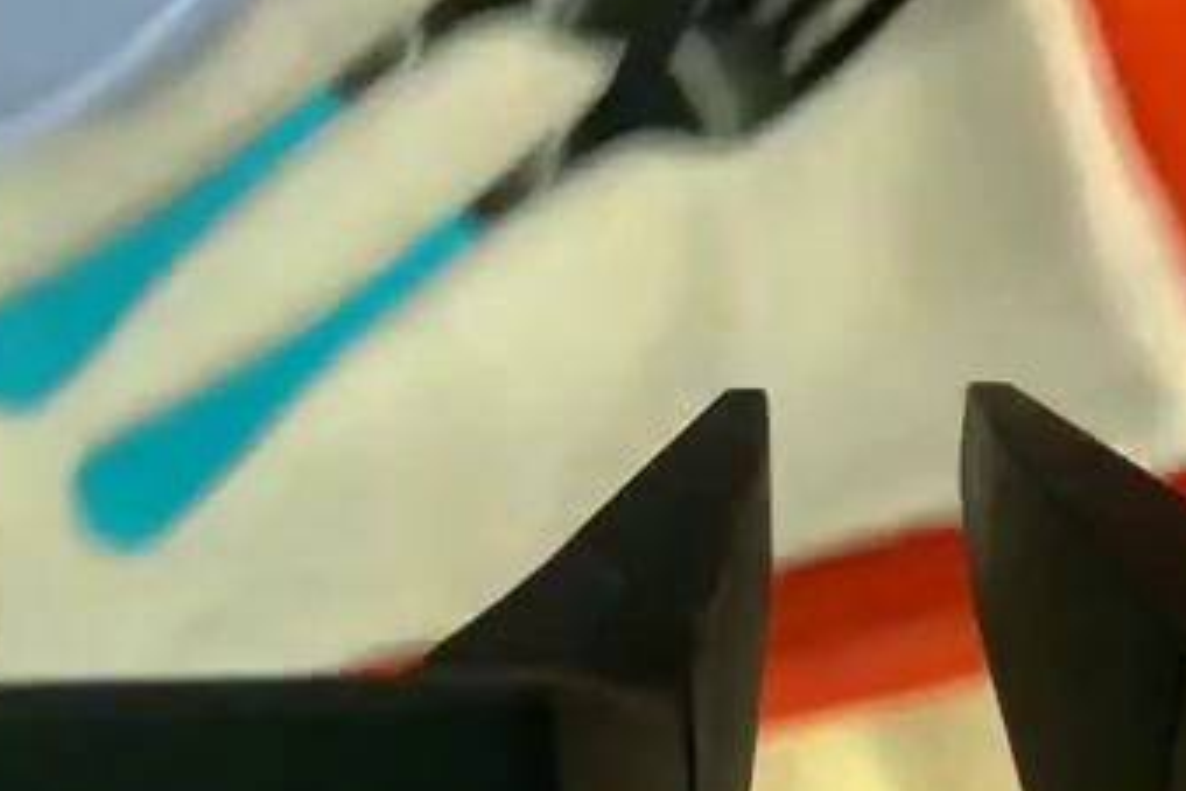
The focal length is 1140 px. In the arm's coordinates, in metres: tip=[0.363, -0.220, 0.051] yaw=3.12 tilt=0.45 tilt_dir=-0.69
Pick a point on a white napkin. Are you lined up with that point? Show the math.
White napkin: at (921, 250)
Going straight down, the gripper lands at: (957, 344)
Offset right in the image ≈ -0.005 m
Offset up in the image ≈ 0.013 m
Image right, in the arm's axes = (cos(yaw), sin(yaw)) = (cos(3.12), sin(3.12)) = (-1.000, 0.022)
Image up, in the arm's axes = (-sin(yaw), cos(yaw)) = (-0.022, -1.000)
Move = offset right × image right + offset up × image up = -0.005 × (-1.000, 0.022) + 0.013 × (-0.022, -1.000) = (0.005, -0.013) m
Target = tip + move = (0.363, -0.220) + (0.005, -0.013) = (0.368, -0.233) m
Length of the move = √(0.005² + (-0.013)²) = 0.014 m
Lined up (within 0.02 m)? 0.014 < 0.02, so yes
